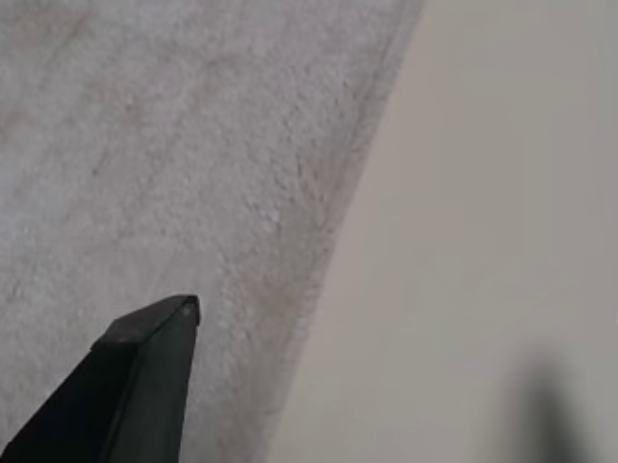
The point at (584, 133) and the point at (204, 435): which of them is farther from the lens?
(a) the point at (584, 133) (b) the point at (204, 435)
a
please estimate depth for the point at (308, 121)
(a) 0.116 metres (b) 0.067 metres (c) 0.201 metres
c
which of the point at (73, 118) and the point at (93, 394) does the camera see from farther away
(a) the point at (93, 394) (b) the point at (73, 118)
b
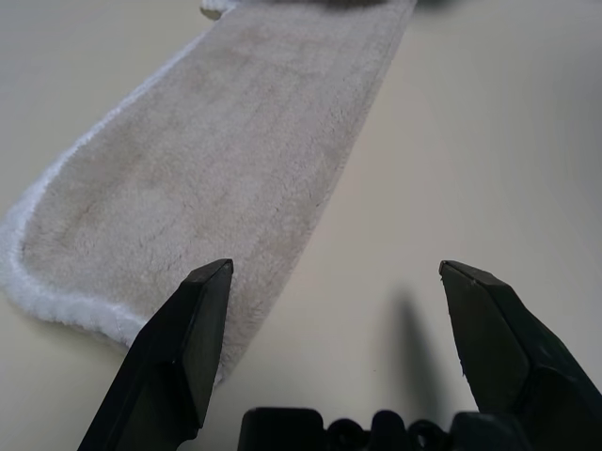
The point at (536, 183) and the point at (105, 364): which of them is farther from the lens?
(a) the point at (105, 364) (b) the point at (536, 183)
b
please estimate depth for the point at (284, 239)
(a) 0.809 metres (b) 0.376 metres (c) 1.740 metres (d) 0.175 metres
d
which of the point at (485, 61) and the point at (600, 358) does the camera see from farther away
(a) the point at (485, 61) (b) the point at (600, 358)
a
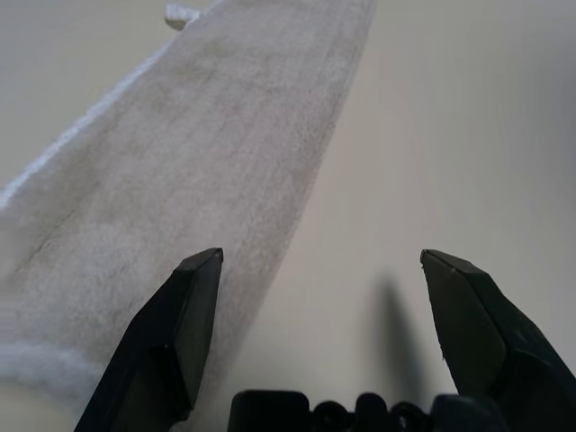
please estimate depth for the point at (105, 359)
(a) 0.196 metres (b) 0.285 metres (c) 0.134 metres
c
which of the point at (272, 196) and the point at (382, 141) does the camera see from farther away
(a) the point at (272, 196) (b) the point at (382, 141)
b
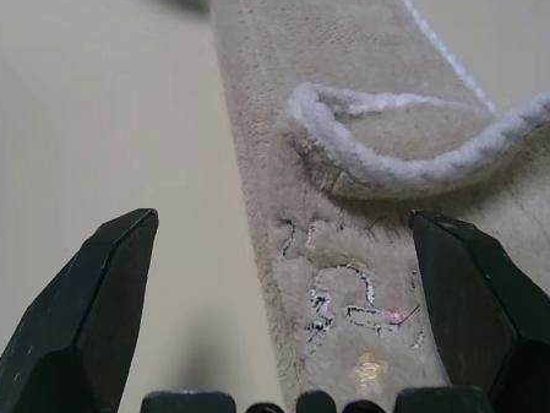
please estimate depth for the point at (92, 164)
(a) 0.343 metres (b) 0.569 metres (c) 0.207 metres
c
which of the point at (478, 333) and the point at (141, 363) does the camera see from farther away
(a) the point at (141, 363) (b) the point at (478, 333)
a
